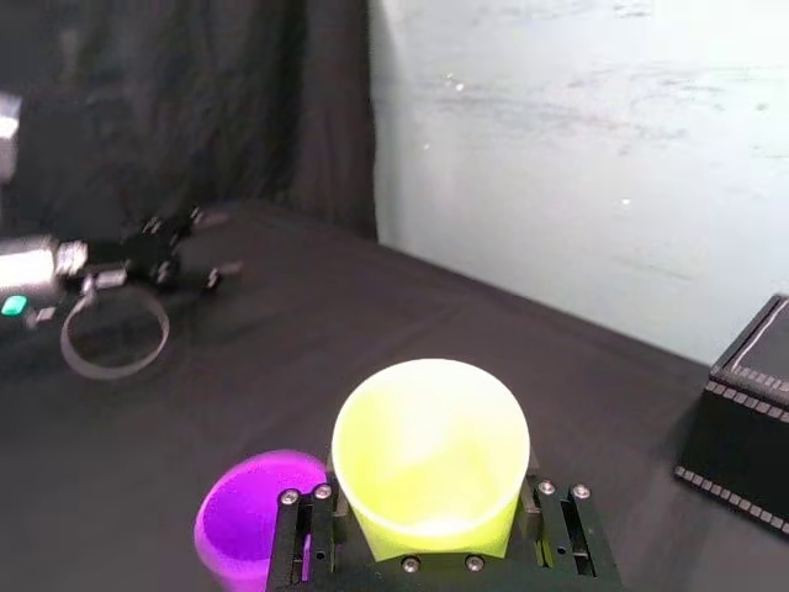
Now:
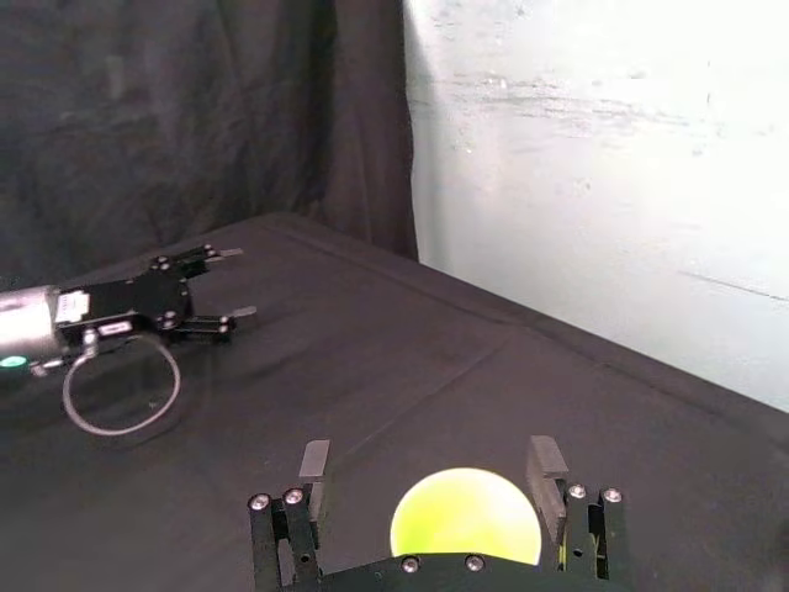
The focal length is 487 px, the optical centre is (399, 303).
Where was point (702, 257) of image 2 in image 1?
[626, 243]
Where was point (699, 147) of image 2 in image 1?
[624, 148]
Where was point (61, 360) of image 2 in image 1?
[55, 311]
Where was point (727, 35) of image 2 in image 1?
[645, 54]
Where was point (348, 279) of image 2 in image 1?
[316, 255]
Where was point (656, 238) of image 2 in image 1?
[589, 227]
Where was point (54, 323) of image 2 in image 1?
[56, 270]
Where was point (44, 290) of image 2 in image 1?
[46, 238]
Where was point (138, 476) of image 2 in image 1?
[130, 412]
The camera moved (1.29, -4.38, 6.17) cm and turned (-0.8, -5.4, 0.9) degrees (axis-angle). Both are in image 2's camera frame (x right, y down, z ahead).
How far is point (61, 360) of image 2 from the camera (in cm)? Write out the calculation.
In image 1: (55, 311)
Lens distortion: small
Corrected for the turn = (55, 311) rotated by (0.8, 5.4, -0.9) degrees = (120, 309)
Disparity in x = 120 - 61 = 59 px
Pixels from centre = 120 - 399 = -279 px
Depth = (focal length × move right - pixels from centre × move ahead) / disparity = (487 × 1.29 - (-279) × 6.17) / 59 = (628.23 - (-1721.43)) / 59 = 2349.66 / 59 = 39.8 cm
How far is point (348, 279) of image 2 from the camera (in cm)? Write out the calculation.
In image 1: (316, 255)
Lens distortion: small
Corrected for the turn = (316, 255) rotated by (0.8, 5.4, -0.9) degrees = (362, 250)
Disparity in y = 250 - 279 = -29 px
Pixels from centre = 250 - 303 = -53 px
Depth = (focal length × move down - pixels from centre × move ahead) / disparity = (487 × (-4.38) - (-53) × 6.17) / (-29) = (-2133.06 - (-327.01)) / (-29) = -1806.05 / (-29) = 62.3 cm
